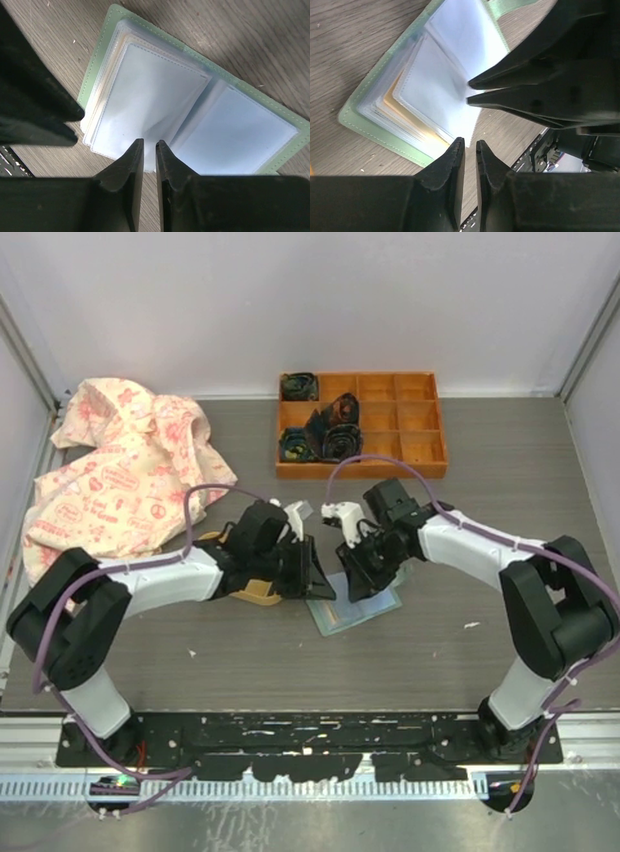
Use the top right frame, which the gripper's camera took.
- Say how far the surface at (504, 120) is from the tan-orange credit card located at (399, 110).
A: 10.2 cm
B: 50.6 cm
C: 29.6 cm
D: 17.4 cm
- D
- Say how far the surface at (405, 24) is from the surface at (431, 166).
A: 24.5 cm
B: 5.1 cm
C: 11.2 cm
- C
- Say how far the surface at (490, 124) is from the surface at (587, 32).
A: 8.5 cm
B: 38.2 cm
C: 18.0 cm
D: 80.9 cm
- C
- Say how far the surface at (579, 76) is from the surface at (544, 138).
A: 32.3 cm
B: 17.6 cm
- A
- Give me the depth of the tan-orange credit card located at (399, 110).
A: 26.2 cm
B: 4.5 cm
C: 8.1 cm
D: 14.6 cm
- D
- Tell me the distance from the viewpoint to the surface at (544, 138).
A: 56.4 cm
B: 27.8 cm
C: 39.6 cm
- C
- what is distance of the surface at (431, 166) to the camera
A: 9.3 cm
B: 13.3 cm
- A
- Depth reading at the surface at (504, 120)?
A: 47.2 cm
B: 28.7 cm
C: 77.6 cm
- B
